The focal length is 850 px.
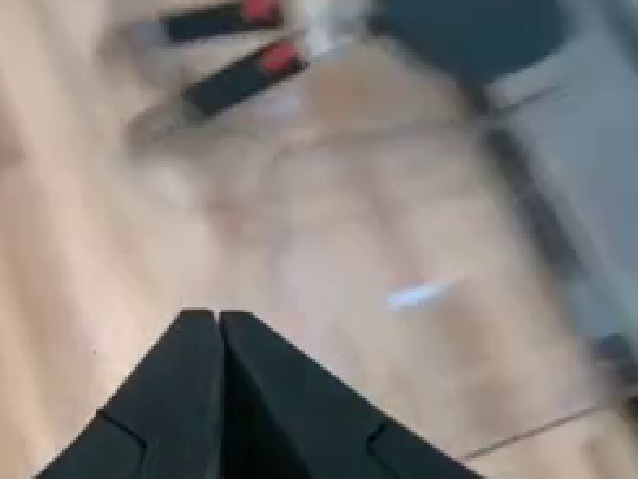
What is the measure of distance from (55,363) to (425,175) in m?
0.286

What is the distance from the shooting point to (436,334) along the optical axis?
553 mm

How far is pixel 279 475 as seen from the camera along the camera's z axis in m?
0.075

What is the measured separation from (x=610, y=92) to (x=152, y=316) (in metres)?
1.864

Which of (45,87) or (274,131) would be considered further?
(274,131)

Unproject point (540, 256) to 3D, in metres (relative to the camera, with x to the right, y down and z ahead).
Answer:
(0.143, 0.010, 0.613)

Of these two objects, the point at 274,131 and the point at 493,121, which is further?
the point at 493,121

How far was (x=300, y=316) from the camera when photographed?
0.518 metres

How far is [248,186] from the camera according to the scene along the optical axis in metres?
0.539

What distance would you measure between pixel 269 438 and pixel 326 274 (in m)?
0.459

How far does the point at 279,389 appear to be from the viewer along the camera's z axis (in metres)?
0.082

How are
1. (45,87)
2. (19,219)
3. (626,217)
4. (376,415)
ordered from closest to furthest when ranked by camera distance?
(376,415) < (19,219) < (45,87) < (626,217)

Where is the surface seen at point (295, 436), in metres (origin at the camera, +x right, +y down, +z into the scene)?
(-0.002, 0.016, 0.073)

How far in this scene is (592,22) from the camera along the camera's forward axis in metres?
2.229

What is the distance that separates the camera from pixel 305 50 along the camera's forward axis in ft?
1.719

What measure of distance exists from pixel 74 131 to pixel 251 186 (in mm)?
117

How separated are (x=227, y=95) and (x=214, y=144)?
42 mm

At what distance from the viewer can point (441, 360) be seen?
0.547m

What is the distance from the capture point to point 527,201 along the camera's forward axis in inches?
24.49

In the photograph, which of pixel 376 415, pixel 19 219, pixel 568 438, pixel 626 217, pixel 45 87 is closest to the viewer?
pixel 376 415

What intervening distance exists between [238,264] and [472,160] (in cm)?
20.2

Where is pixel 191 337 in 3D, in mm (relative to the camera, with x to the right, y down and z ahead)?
(-15, 11, 96)
